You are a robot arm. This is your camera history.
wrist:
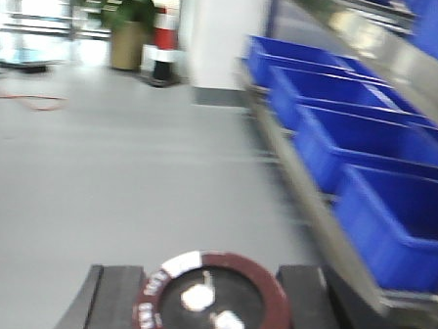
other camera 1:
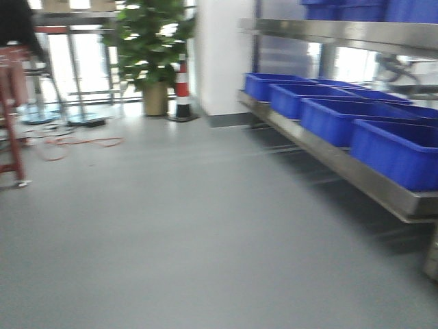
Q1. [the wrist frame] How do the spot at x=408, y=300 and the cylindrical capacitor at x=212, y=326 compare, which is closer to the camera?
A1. The cylindrical capacitor at x=212, y=326

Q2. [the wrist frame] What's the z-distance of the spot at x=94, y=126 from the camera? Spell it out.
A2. Two hundred thirty centimetres

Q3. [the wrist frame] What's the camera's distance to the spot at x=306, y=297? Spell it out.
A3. Eleven centimetres

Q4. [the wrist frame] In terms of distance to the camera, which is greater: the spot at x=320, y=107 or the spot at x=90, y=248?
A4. The spot at x=320, y=107

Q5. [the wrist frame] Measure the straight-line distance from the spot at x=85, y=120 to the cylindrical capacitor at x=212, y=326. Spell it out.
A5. Two hundred thirty-six centimetres

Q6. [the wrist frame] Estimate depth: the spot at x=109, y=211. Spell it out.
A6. One hundred eighty-one centimetres

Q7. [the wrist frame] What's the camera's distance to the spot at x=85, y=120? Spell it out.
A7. Two hundred thirty-five centimetres

